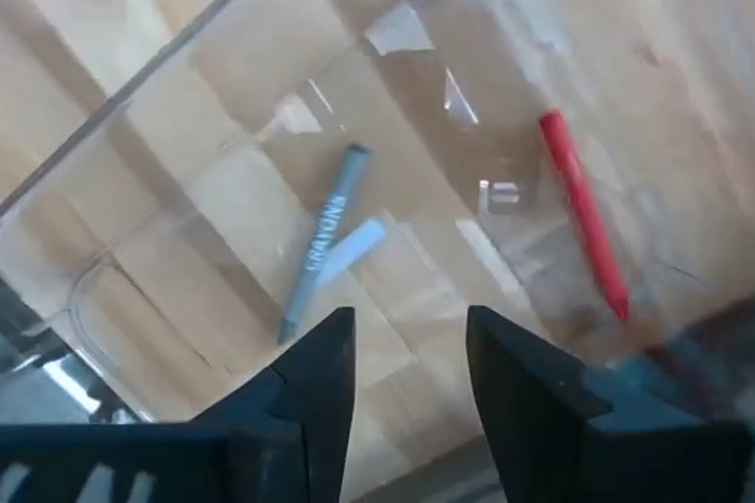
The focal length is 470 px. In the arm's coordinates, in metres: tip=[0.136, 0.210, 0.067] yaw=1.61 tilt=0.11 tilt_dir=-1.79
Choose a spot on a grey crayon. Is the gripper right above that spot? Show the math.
Grey crayon: pixel (323, 245)
Spot straight below the gripper: (421, 227)
Offset right in the image ≈ -0.039 m
Offset up in the image ≈ -0.008 m
Image right, in the arm's axes = (cos(yaw), sin(yaw)) = (cos(1.61), sin(1.61)) = (-0.039, 0.999)
Image up, in the arm's axes = (-sin(yaw), cos(yaw)) = (-0.999, -0.039)
Move = offset right · image right + offset up · image up = -0.039 · (-0.039, 0.999) + (-0.008) · (-0.999, -0.039) = (0.010, -0.039) m
Target = tip + move = (0.136, 0.210) + (0.010, -0.039) = (0.146, 0.171) m
Distance to move = √(0.010² + (-0.039)²) = 0.040 m
Lined up (within 0.02 m)? 0.040 ≥ 0.02, so no
